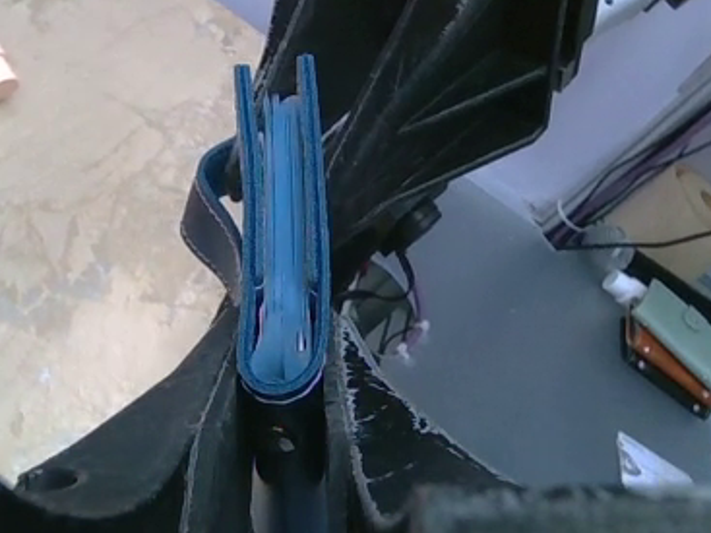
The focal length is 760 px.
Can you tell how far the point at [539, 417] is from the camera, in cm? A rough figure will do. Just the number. 64
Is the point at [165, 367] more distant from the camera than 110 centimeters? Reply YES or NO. NO
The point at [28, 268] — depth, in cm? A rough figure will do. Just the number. 44
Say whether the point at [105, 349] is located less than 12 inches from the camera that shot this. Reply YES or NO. NO
